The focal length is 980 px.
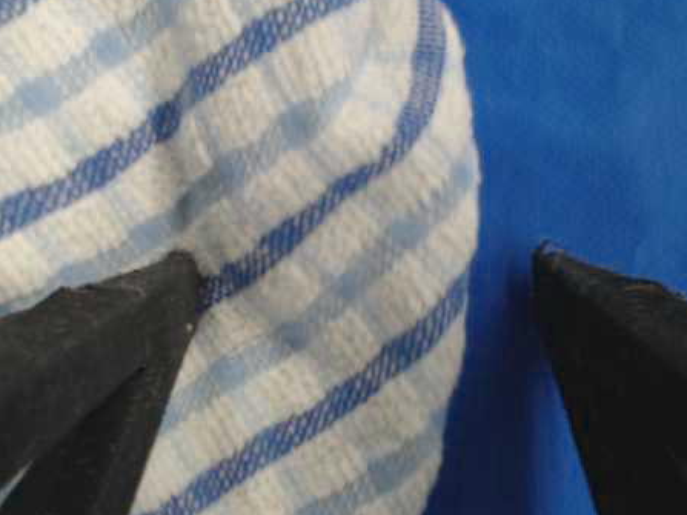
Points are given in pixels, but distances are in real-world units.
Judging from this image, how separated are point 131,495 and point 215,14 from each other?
72 mm

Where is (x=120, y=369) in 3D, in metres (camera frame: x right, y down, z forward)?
(-0.030, 0.015, 0.132)

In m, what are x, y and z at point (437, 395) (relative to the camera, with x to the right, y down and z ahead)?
(0.015, 0.022, 0.159)

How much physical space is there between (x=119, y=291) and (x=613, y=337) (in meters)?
0.07

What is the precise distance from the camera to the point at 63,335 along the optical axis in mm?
118

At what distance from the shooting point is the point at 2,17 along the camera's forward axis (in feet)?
0.50

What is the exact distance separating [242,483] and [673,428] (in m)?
0.08

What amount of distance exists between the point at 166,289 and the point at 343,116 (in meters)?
0.04

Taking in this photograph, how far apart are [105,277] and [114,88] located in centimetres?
3.1

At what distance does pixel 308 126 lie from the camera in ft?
0.48

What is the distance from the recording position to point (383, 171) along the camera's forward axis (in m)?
0.15

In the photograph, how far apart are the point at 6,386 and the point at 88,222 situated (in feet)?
0.19

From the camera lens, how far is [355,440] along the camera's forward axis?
0.522ft

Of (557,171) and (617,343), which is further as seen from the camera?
(557,171)

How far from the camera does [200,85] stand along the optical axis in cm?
15.1

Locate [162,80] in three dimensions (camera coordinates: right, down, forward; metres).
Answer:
(-0.029, -0.028, 0.156)

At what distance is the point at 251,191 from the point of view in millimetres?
151

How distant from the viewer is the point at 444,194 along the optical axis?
0.492 feet

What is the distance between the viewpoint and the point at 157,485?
15.9 cm
